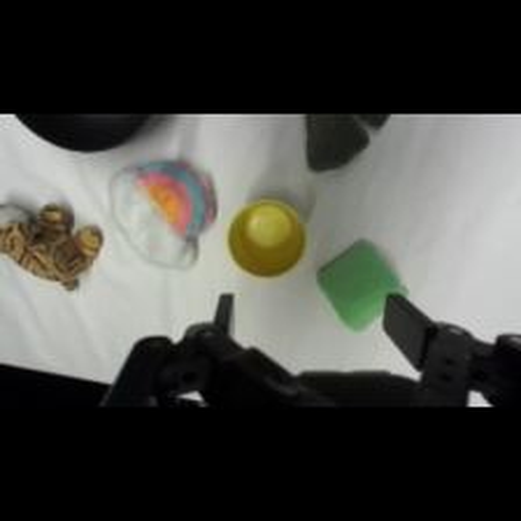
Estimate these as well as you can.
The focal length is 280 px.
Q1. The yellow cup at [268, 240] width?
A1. about 88 millimeters

